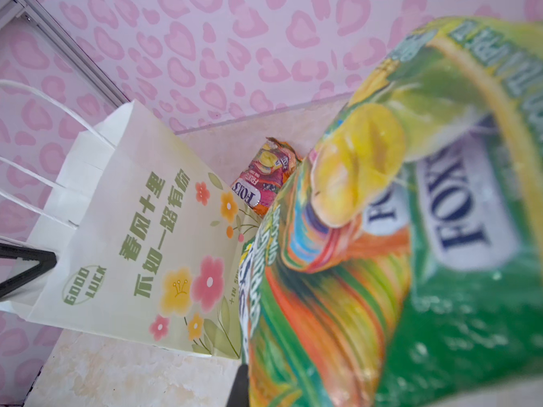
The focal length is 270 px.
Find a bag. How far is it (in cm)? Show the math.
Pixel: (144, 225)
Edges: (79, 330), (115, 110)
Size in pixels = sqrt((115 - 79)**2 + (330 - 110)**2) = 223 px
Physical size ~ 20.6 cm
Distance from the camera = focal length * physical size / size in pixels = 270 * 20.6 / 223 = 24.9 cm
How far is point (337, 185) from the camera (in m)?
0.074
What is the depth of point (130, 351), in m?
0.492
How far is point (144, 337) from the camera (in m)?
0.270
